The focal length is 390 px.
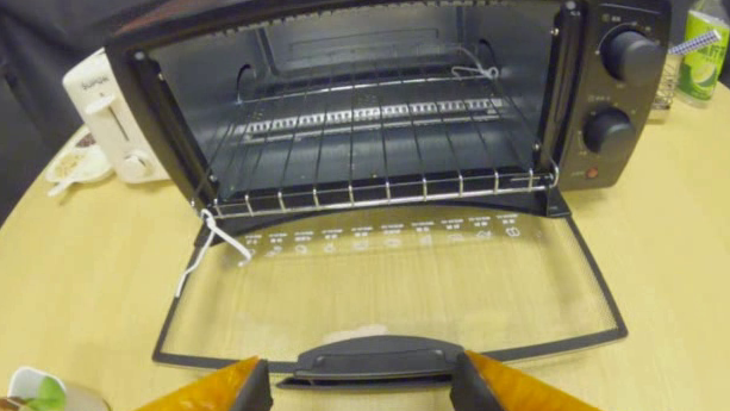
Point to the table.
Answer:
(719, 279)

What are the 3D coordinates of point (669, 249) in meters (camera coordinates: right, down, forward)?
(0.234, 0.035, 0.230)

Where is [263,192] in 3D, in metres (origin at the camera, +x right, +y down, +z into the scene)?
(-0.067, -0.010, 0.253)

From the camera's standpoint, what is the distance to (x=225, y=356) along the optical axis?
20.1 cm

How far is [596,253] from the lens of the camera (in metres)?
0.236

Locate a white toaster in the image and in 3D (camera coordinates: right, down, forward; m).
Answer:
(112,118), at (-0.226, -0.093, 0.290)

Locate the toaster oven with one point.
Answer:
[386,83]

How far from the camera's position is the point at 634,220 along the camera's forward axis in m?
0.254

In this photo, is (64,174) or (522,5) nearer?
(522,5)

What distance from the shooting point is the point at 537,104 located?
22.5cm

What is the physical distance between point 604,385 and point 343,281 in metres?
0.175

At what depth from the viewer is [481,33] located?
32.0 centimetres

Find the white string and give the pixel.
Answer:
[226,238]

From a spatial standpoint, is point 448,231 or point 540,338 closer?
point 540,338

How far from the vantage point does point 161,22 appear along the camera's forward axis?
158 millimetres

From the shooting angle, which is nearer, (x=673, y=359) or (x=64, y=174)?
(x=673, y=359)

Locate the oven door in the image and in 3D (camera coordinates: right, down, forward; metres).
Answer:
(384, 300), at (0.011, 0.065, 0.225)

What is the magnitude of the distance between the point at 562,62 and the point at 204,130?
9.10 inches

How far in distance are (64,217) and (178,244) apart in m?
0.195

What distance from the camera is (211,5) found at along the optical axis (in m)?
0.156

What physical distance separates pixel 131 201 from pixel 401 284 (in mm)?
286

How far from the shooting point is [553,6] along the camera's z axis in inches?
6.39

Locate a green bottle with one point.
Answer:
[706, 43]
